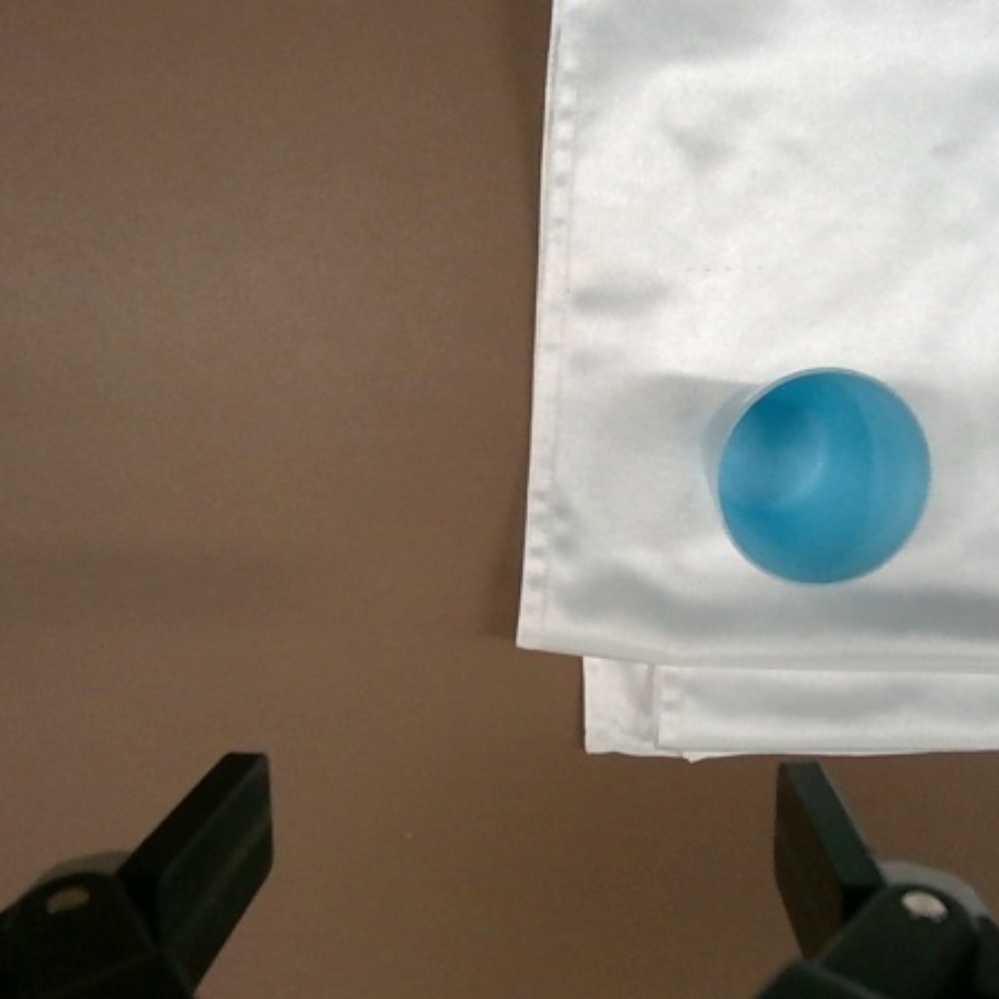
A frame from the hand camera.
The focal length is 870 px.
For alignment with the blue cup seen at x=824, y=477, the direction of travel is right.
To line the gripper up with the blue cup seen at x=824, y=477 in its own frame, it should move 12 cm right and 4 cm up.
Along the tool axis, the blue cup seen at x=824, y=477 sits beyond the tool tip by 21 cm.
